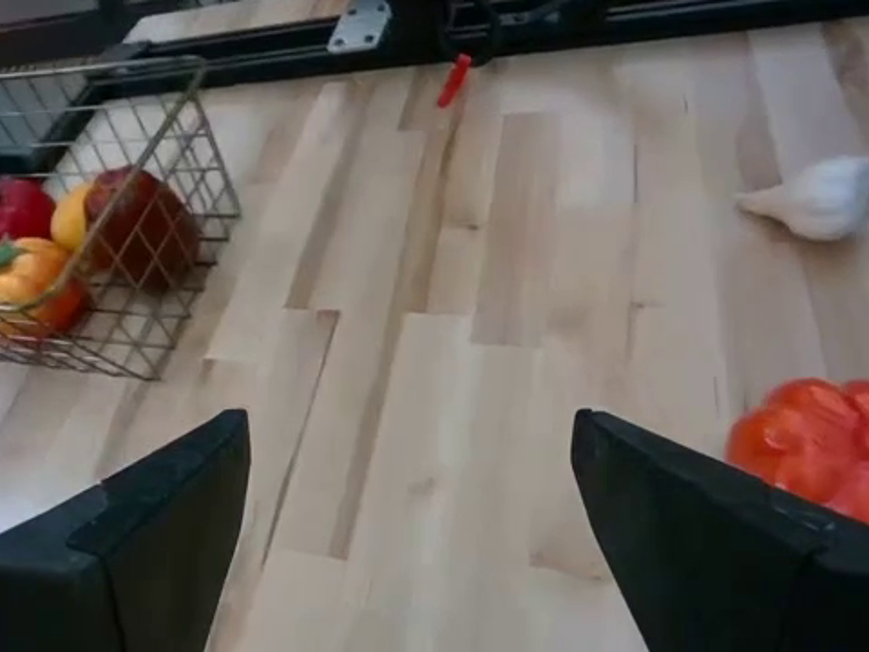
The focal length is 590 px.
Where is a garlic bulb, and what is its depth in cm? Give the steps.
Pixel: (815, 196)
Opposite edges: (804, 166), (835, 240)
Span in pixels = √((835 − 804)² + (240 − 166)²) = 80 px
Real span ≈ 4.6 cm
Distance from the camera = focal length × real span / span in pixels = 590 × 4.6 / 80 = 33.9 cm
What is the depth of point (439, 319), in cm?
36.6
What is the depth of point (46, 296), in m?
0.291
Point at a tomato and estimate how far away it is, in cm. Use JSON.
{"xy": [844, 451], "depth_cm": 21.4}
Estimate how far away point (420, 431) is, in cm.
32.6
